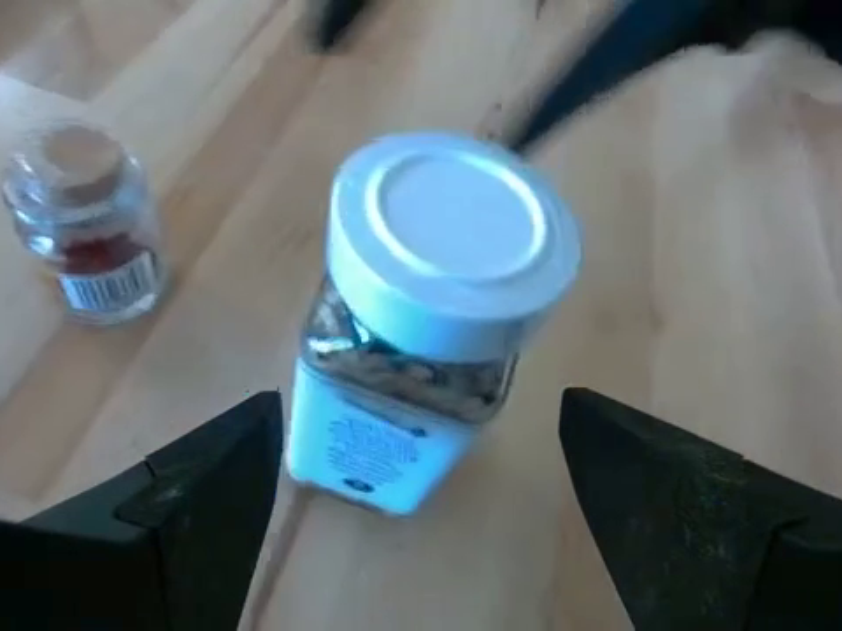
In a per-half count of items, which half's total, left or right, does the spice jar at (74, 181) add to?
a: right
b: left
b: left
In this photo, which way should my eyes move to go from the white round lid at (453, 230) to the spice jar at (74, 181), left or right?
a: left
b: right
a: left
